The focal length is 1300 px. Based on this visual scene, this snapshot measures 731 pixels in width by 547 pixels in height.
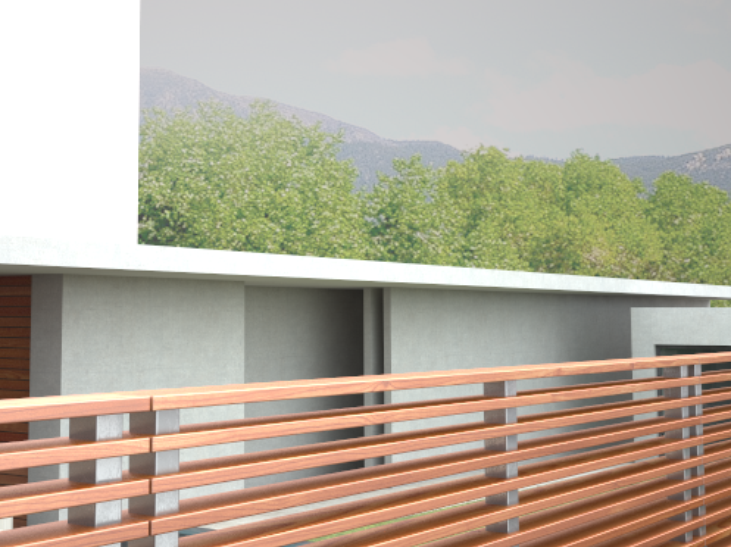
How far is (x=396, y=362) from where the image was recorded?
19.9m

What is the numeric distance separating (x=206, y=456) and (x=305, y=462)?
12906 millimetres

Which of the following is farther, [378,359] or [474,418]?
[474,418]

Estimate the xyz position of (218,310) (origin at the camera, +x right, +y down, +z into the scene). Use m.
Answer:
(-1.83, 0.47, 16.12)

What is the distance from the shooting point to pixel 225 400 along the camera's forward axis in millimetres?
2938

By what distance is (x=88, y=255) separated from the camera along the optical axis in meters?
12.0

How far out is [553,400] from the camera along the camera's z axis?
4507 millimetres

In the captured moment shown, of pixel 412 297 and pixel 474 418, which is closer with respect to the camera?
pixel 412 297

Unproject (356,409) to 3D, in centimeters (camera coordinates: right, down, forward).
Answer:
(-3, 37, 361)

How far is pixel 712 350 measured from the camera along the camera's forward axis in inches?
926

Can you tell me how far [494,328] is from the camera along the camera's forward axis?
22.8m

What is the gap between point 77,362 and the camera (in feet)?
45.8

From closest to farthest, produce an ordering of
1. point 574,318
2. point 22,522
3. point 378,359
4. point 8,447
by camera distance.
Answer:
point 8,447 < point 22,522 < point 378,359 < point 574,318

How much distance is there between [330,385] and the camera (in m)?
3.31

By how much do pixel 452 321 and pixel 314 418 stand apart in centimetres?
1826

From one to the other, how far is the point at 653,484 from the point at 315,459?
269 cm

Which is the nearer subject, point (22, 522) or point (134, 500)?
point (134, 500)

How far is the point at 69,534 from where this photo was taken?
252 cm

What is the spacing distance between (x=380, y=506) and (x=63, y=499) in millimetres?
1270

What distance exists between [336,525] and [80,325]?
1109cm

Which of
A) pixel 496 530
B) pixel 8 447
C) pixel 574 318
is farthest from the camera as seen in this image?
pixel 574 318

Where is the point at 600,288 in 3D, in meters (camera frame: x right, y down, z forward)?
(4.00, 0.25, 22.95)

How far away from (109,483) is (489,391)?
6.23ft
